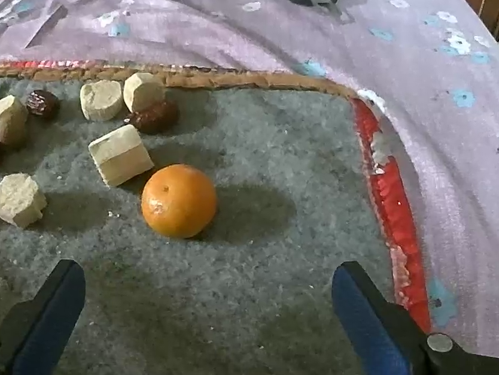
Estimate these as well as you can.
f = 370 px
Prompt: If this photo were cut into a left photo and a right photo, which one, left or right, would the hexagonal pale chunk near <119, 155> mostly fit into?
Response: left

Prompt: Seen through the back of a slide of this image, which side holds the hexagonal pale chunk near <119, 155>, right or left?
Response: right

